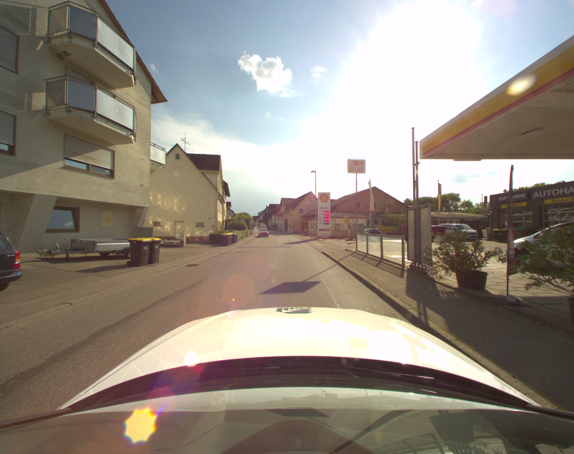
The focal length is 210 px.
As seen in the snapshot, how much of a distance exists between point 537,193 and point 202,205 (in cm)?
3226

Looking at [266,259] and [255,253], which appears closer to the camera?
[266,259]

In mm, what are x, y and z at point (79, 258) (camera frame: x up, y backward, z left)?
(-1442, -9478, 9328)

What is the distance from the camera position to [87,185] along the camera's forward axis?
9475mm

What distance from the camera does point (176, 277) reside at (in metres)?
6.94

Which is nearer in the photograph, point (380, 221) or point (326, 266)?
point (326, 266)

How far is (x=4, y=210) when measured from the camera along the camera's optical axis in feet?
25.6

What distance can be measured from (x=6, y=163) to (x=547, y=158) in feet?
71.5

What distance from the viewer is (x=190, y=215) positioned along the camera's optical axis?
22996 mm

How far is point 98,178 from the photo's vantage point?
9.90 meters

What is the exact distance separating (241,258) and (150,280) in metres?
4.96

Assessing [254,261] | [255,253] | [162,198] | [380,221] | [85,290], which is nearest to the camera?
[85,290]

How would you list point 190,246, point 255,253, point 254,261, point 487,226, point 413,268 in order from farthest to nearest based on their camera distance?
point 487,226
point 190,246
point 255,253
point 254,261
point 413,268

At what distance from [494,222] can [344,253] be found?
23389 millimetres

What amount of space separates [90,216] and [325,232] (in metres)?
23.6

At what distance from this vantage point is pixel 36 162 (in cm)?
787

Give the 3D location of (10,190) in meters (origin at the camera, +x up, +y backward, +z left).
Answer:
(1.16, -7.24, 9.46)

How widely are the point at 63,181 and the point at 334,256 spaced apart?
11.9 m

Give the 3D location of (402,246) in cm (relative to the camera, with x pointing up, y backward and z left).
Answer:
(-68, -719, -373)

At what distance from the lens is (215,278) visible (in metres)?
6.65

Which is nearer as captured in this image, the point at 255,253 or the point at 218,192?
the point at 255,253

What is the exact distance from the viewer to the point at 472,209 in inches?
3107

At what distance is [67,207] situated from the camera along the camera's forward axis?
9620mm
